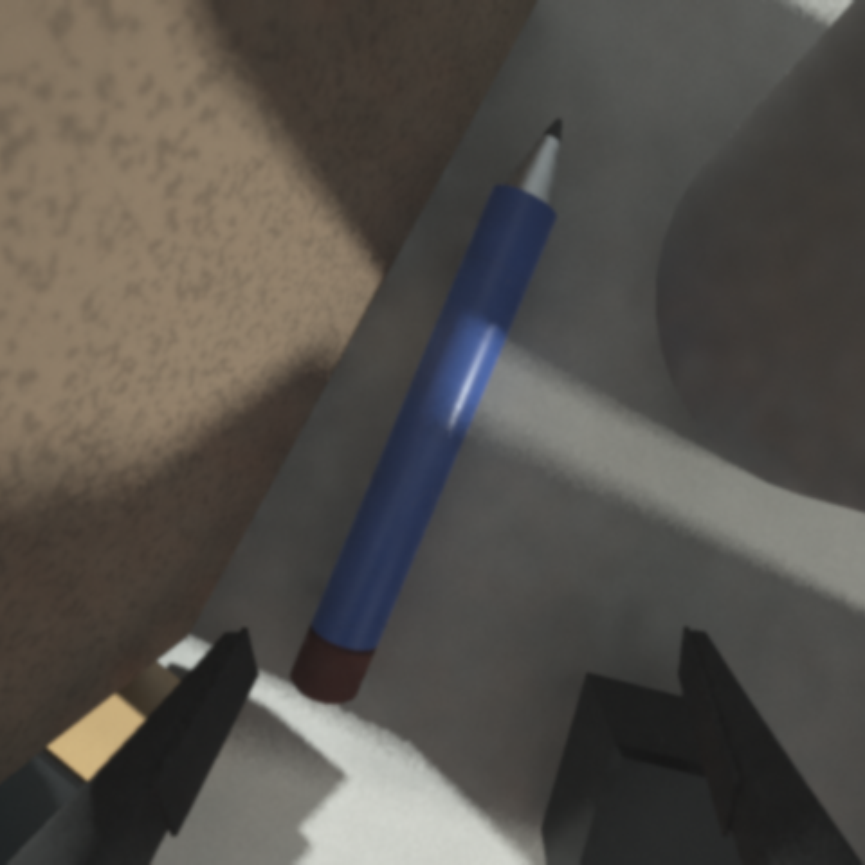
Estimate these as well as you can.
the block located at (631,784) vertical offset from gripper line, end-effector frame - Down 10 mm
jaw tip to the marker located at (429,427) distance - 34 mm
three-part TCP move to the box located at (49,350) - Left 20 mm, up 59 mm, back 37 mm
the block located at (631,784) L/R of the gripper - Right
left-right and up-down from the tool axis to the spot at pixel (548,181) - Right 12 mm, up 65 mm
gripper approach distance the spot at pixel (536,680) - 10 mm
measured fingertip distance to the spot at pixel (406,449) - 32 mm
